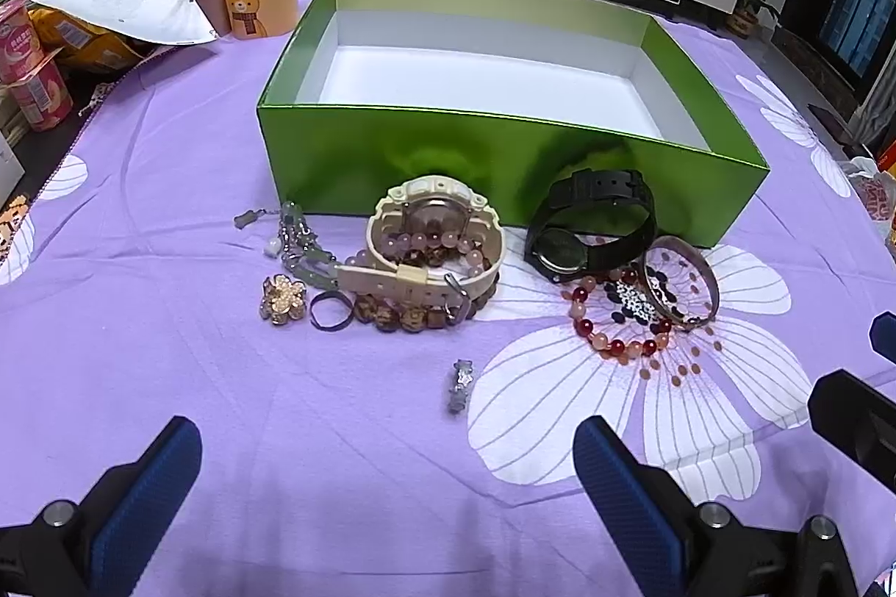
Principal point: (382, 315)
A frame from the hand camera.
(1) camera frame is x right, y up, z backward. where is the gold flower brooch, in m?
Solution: (-0.047, -0.004, -0.206)
